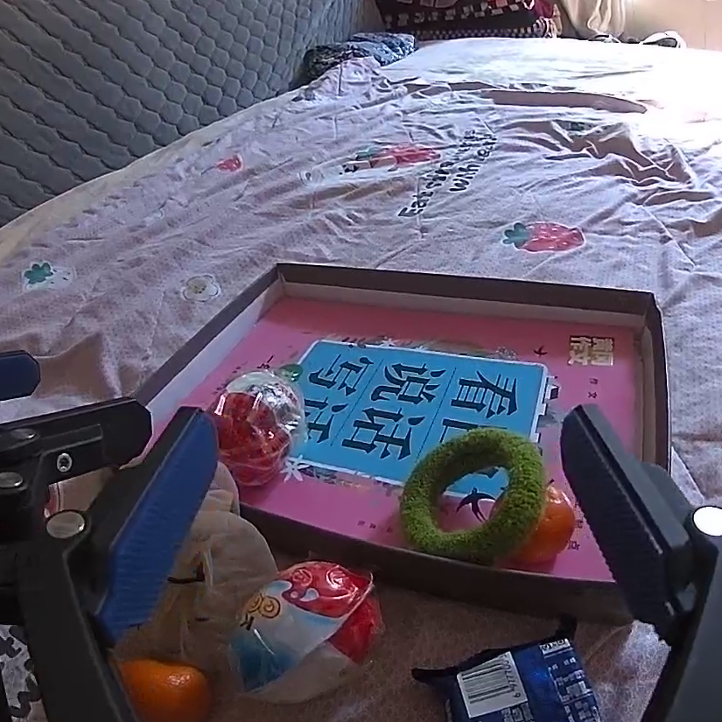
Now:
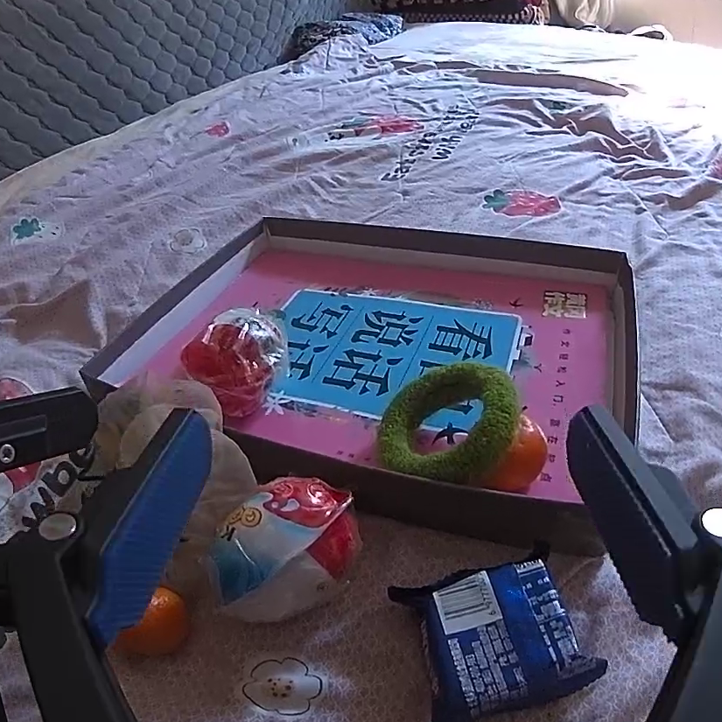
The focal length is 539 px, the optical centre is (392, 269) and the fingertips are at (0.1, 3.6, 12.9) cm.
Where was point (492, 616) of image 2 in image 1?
[517, 698]
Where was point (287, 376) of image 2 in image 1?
[305, 440]
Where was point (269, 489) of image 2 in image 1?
[287, 577]
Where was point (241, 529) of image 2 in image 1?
[259, 619]
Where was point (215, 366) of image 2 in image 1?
[229, 438]
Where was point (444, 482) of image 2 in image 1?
[468, 563]
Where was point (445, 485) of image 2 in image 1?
[470, 566]
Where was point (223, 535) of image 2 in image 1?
[242, 623]
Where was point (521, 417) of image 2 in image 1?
[548, 491]
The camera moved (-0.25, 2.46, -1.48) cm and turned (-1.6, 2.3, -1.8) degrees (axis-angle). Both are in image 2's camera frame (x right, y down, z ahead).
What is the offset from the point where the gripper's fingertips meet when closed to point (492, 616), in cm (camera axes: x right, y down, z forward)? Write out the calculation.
Match in image 1: (517, 698)
Lens distortion: too large to triangulate
Depth by eye ≈ 16.4 cm
Right of the camera ≈ 3.6 cm
Down from the camera ≈ 12.6 cm
Offset = (right, down, depth) - fingertips = (3.6, 12.6, 16.4) - (0.1, 3.6, 12.9) = (3.5, 9.0, 3.5) cm
If I closed now, would that point be between the fingertips? no
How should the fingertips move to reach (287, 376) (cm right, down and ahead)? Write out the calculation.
Match in image 1: (305, 440)
Lens distortion: too large to triangulate
Depth by eye ≈ 30.2 cm
Right of the camera ≈ -6.1 cm
Down from the camera ≈ 6.2 cm
Offset = (right, down, depth) - fingertips = (-6.1, 6.2, 30.2) - (0.1, 3.6, 12.9) = (-6.2, 2.6, 17.3) cm
If I closed now, would that point be between the fingertips? no
